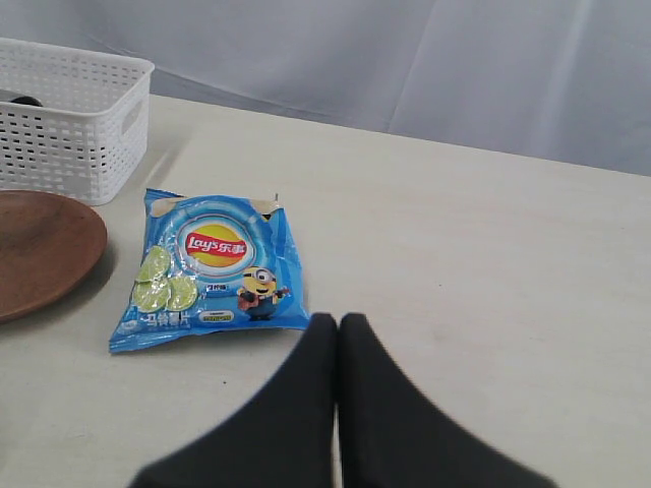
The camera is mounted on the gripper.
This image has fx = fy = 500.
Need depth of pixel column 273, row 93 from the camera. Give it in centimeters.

I'd say 73.9 centimeters.

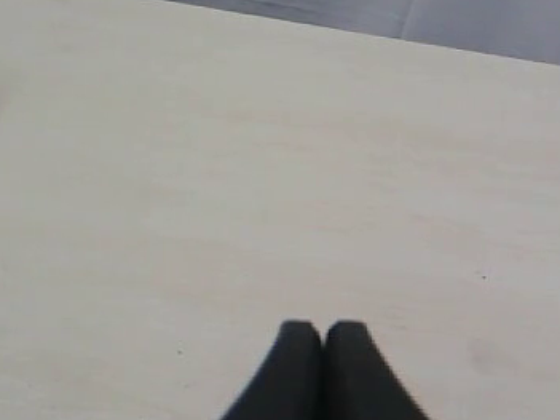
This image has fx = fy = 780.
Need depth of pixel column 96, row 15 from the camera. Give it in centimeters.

I'd say 62.5 centimeters.

